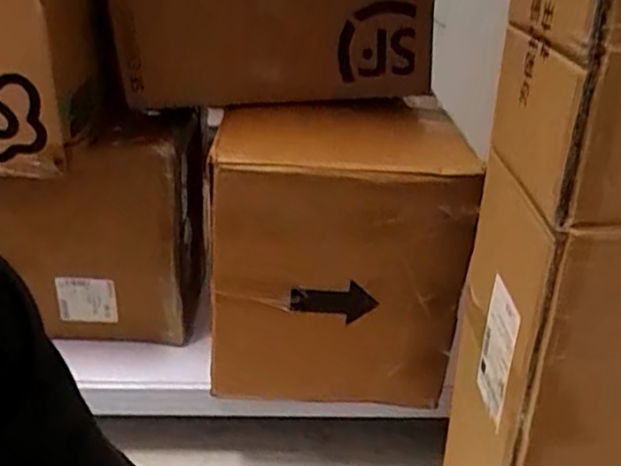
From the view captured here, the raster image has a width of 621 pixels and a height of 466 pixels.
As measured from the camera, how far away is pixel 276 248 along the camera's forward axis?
735 mm

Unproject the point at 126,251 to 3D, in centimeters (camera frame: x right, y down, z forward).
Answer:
(-24.6, 2.4, 85.2)

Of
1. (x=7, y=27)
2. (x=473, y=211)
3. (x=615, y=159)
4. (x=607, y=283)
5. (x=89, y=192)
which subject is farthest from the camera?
(x=89, y=192)

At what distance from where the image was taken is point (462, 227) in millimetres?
691

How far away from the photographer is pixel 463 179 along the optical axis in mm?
691

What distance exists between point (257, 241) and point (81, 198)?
25.1cm

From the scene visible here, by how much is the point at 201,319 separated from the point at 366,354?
0.835 ft

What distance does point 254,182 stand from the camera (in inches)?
27.70

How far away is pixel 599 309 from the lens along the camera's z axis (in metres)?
0.472

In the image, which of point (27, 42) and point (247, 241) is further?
point (247, 241)

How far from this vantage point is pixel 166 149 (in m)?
0.797

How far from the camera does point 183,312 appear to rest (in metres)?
0.906

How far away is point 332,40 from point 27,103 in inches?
14.60

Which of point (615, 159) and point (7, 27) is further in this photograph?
point (7, 27)

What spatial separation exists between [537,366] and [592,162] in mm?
168

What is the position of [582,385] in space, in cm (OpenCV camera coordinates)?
(21.6, 12.1, 50.0)

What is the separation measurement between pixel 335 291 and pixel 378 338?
3.71 inches

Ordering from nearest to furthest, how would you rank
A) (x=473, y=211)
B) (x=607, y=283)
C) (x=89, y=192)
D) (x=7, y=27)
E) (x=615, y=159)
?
(x=615, y=159)
(x=607, y=283)
(x=7, y=27)
(x=473, y=211)
(x=89, y=192)

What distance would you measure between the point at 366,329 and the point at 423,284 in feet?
0.328

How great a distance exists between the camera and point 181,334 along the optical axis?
0.923 meters

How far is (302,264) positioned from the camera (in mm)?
743

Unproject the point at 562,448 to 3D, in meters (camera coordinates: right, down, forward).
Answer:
(0.207, 0.177, 0.517)

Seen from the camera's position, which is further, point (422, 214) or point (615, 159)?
point (422, 214)
